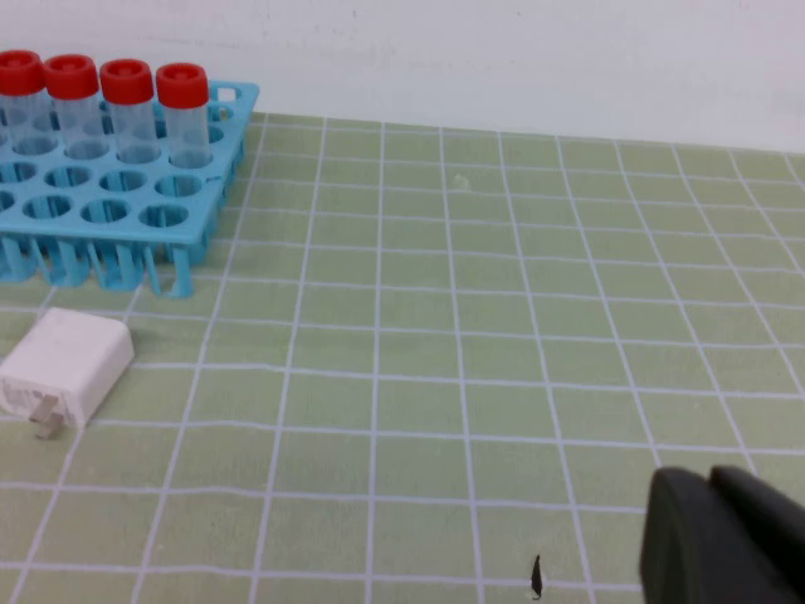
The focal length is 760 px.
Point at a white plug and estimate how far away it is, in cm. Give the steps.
Position in the image: (71, 365)
Opposite edges: (25, 418), (99, 316)
Size in the image = sqrt((99 - 25)**2 + (418 - 316)**2) = 126 px
Physical size ~ 6.3 cm
Depth = focal length * physical size / size in the image = 760 * 6.3 / 126 = 38.0 cm
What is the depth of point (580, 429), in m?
0.413
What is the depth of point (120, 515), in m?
0.351
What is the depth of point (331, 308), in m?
0.472
